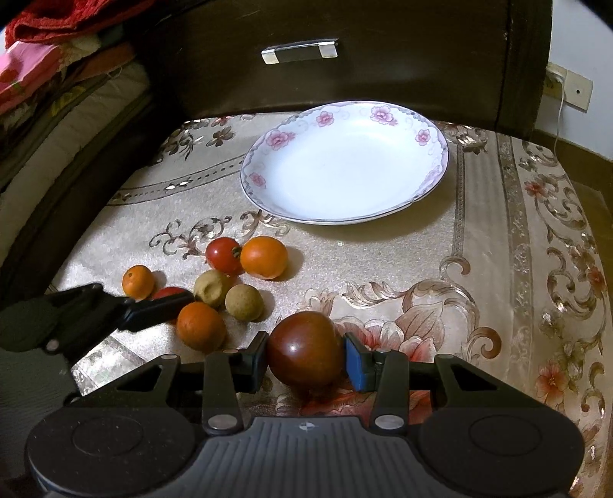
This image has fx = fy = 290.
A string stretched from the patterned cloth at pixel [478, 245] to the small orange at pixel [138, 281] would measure 27.1 centimetres.
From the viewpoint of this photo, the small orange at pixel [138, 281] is 20.8 centimetres away.
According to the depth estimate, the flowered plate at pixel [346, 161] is 25.3 centimetres from the camera.
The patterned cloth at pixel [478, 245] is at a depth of 18.1 centimetres.
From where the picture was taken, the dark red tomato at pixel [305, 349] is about 11.7 centimetres away.
